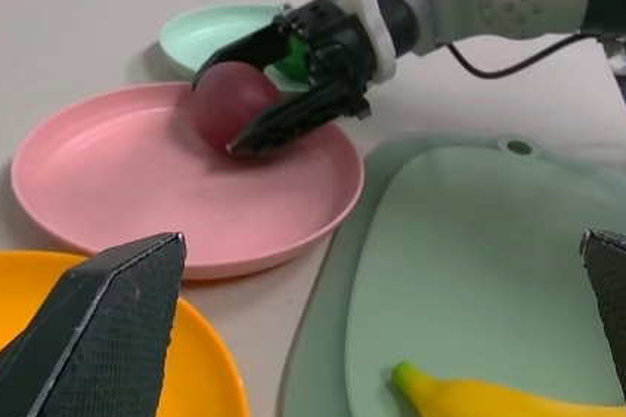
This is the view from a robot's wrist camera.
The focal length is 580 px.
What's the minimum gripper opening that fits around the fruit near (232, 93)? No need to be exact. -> 6 centimeters or so.
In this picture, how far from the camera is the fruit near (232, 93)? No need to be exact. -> That's 35 centimeters.
